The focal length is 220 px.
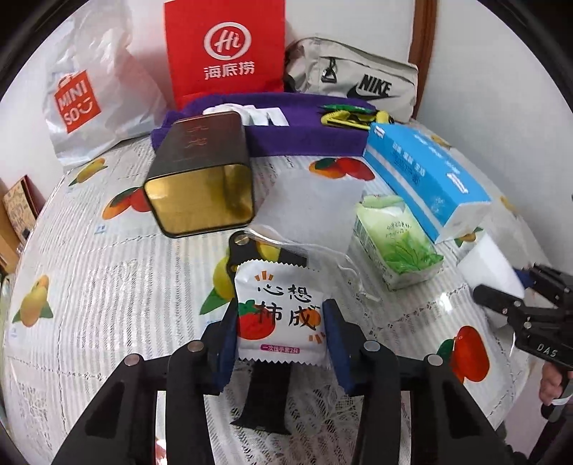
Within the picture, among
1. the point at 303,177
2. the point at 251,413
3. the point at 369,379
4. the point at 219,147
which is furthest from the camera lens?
the point at 303,177

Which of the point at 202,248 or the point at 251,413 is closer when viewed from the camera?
the point at 251,413

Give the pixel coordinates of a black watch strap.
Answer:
(266, 395)

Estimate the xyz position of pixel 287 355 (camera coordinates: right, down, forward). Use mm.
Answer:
(2, 49, 92)

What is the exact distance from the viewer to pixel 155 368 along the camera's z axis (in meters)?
0.06

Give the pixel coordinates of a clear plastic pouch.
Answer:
(307, 205)

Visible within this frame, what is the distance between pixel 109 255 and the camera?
0.15 meters

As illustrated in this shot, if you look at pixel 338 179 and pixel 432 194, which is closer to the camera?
pixel 432 194

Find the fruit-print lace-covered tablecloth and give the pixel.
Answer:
[107, 286]

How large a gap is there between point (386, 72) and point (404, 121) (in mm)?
139

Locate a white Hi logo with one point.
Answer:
(225,49)

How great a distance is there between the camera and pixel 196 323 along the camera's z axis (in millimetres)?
127

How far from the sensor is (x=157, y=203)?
5.49 inches

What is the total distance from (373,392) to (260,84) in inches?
18.96

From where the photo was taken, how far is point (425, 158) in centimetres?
17.5

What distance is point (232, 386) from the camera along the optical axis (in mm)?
105

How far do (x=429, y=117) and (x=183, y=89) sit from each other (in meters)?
0.74

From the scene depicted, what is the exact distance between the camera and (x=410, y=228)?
0.515 ft

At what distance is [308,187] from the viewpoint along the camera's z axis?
0.710ft

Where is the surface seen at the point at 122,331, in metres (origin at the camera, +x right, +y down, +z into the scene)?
(-0.113, 0.058, 0.116)

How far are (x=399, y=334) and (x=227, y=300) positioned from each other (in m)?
0.12
